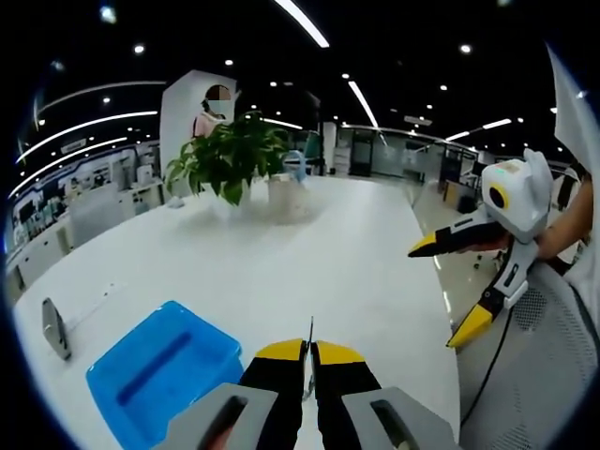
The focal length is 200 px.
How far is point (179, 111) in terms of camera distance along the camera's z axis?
2.15 m

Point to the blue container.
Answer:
(155, 370)

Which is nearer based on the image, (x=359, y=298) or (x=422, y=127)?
(x=359, y=298)

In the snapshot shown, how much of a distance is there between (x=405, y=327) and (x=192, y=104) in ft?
11.76

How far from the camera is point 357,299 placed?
0.30 m

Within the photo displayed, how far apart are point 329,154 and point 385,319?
592.3cm

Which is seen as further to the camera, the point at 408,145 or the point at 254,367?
the point at 408,145

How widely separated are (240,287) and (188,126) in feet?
10.84

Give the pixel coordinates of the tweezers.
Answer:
(310, 349)

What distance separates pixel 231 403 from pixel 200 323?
16.3cm

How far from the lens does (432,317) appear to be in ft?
0.82

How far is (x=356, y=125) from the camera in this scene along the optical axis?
5.21 m

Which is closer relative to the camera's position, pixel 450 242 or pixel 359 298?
pixel 450 242

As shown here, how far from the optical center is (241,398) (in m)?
0.05

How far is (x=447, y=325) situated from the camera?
0.23 metres

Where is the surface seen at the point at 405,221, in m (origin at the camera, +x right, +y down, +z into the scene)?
(0.334, -0.080, 0.640)

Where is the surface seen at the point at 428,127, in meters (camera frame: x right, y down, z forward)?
(3.417, -3.370, 4.244)

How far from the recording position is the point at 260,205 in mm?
739

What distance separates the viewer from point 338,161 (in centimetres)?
552.2
